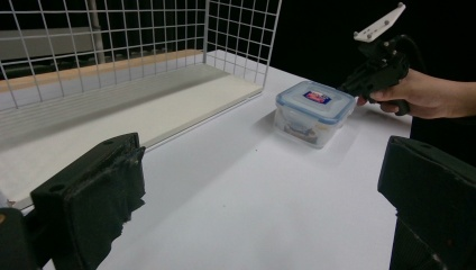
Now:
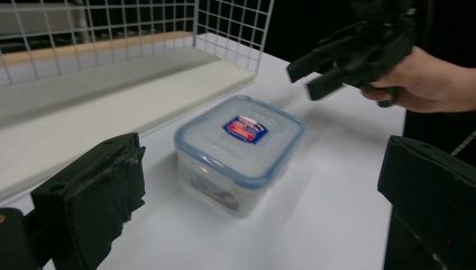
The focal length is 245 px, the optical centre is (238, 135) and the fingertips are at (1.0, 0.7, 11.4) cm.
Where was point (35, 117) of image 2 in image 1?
[62, 130]
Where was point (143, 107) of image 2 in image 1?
[157, 119]
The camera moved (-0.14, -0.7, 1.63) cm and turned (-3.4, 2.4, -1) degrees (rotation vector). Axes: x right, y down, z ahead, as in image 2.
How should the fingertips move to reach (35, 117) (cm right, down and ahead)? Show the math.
In image 1: (62, 130)
Lens distortion: small
Without the rotation = (62, 130) rotated by (3.4, -2.4, 1) degrees = (46, 112)
Parallax in x = 46 - 35 = 11 px
Pixels from centre = 46 - 238 = -192 px
Depth = (focal length × move right - pixels from centre × move ahead) / parallax = (245 × (-0.14) - (-192) × 1.63) / 11 = (-34.3 - (-312.96)) / 11 = 278.66 / 11 = 25.3 cm
Right of the camera ≈ -21.2 cm
Down from the camera ≈ -1.9 cm
From the fingertips = (right, down, depth) - fingertips = (-21.2, -1.9, 25.3) - (1.0, 0.7, 11.4) = (-22.2, -2.6, 13.9) cm
Between the fingers? no
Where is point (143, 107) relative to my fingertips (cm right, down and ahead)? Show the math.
In image 1: (157, 119)
Lens distortion: small
Without the rotation = (157, 119) rotated by (3.4, -2.4, 1) degrees = (145, 102)
Parallax in y = 102 - 107 = -5 px, too small to triangulate
Depth ≈ 29.4 cm
Right of the camera = (x - centre x) × depth / focal length = (143 - 238) × 29.4 / 245 = -11.4 cm
Down from the camera = (y - centre y) × depth / focal length = (107 - 135) × 29.4 / 245 = -3.4 cm
From the fingertips = (right, down, depth) - fingertips = (-11.4, -3.4, 29.4) - (1.0, 0.7, 11.4) = (-12.4, -4.1, 18.0) cm
Between the fingers? no
